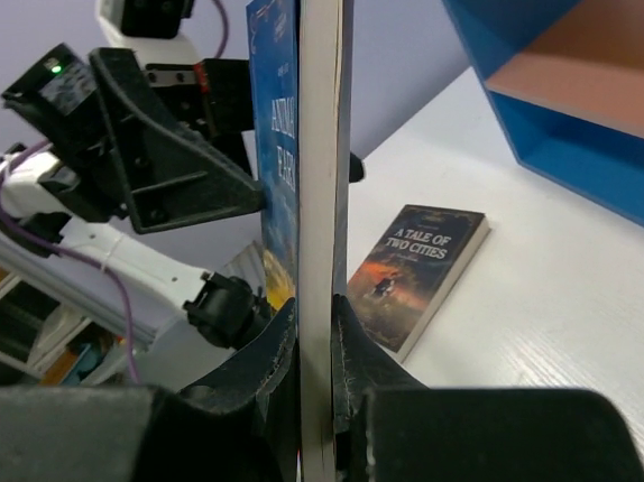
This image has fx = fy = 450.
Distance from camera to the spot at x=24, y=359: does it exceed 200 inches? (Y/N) N
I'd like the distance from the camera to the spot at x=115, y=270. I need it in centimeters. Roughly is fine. Looks like 58 centimeters.
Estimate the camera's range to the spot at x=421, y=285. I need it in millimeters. The spot at x=421, y=285 sits about 541 millimeters away.
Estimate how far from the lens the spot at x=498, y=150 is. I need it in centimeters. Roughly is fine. 64 centimeters from the camera.
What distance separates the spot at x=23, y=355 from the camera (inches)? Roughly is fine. That's 85 inches.
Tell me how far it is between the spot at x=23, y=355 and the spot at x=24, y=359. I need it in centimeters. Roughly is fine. 2 centimeters
